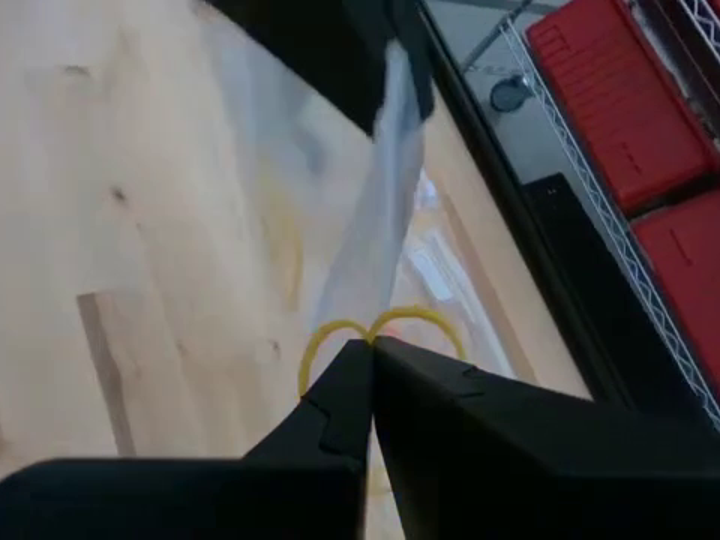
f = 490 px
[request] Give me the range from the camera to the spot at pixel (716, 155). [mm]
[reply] About 1127 mm.
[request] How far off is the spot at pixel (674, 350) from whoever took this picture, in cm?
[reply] About 114.6 cm.
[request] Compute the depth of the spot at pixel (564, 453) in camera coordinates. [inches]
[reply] About 1.8 in.
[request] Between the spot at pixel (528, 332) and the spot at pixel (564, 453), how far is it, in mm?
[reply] About 392 mm.
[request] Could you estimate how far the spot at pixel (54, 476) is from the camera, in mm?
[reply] About 32 mm.
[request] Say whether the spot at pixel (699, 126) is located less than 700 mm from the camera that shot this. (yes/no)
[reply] No.
